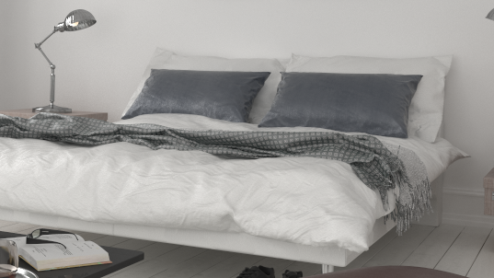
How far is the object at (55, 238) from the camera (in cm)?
244.3
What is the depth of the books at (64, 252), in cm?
244.5
